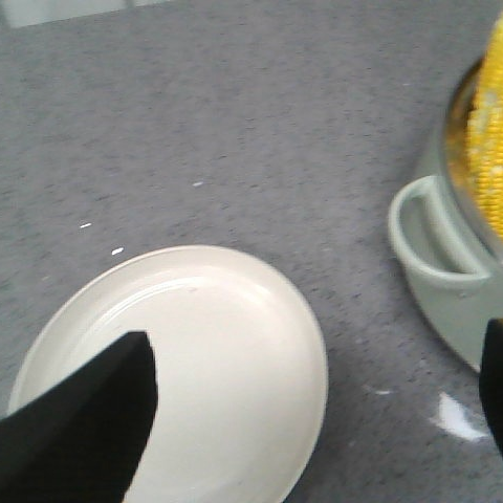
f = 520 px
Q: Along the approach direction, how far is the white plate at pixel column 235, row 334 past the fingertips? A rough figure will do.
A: Roughly 9 in ahead of the tips.
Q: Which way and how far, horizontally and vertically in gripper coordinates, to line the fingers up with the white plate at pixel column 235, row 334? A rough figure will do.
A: Shift 2 in left and 5 in down.
